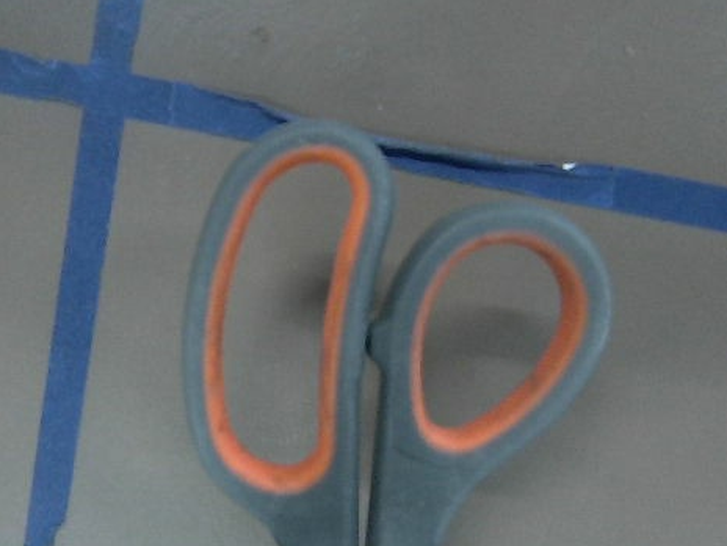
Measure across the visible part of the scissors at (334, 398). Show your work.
True size: about 7.8 cm
Opposite edges: (185, 311), (477, 483)
Size in pixels = sqrt((477 - 185)^2 + (483 - 311)^2) = 339 px
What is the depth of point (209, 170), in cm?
17.0
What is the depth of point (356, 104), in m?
0.166
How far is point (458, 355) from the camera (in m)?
0.174
